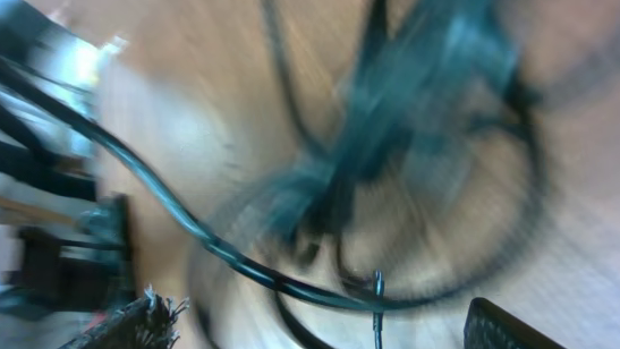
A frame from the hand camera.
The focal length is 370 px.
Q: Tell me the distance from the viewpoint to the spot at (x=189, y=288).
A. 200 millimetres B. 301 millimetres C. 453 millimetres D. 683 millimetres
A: C. 453 millimetres
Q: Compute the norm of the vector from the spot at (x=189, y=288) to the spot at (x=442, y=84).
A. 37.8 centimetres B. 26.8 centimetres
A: A. 37.8 centimetres
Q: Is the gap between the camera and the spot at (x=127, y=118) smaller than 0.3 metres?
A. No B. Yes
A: A. No
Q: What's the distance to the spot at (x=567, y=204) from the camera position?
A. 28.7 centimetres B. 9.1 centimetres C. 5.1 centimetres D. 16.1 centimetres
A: A. 28.7 centimetres
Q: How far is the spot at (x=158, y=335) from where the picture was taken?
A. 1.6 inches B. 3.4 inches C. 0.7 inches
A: B. 3.4 inches
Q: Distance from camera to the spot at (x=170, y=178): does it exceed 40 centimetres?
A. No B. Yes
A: B. Yes
